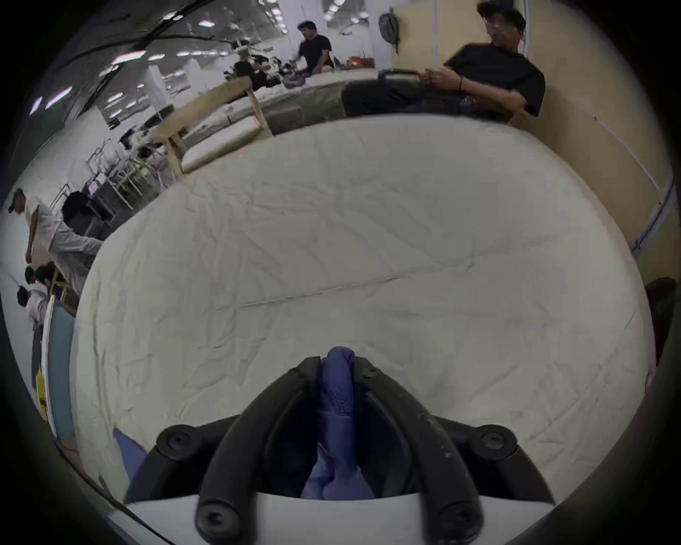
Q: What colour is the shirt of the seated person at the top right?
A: The seated person's shirt is black.
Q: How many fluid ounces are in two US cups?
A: Two US cups contain 16 US fluid ounces.
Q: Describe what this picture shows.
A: A black gripper holds a piece of blue fabric over a table with a wrinkled pale covering, while several people sit or stand in a large room behind it.
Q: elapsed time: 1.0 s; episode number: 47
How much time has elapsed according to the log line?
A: 1.0 s
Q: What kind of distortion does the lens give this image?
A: It has a strong fisheye distortion, with curved lines and dark, rounded corners.
Q: What depth does the camera see the point at (284, 175) at (centimeters)? Tell me briefly.
A: It's about 35.1 centimeters away.
